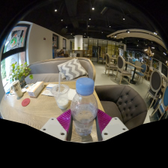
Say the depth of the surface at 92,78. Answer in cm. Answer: 103.9 centimetres
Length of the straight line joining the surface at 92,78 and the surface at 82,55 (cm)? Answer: 400.0 centimetres
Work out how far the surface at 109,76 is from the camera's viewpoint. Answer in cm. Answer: 275.0 centimetres
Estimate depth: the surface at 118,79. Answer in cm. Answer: 247.8 centimetres
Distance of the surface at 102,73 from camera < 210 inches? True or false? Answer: True
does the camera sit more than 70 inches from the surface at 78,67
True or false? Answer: False
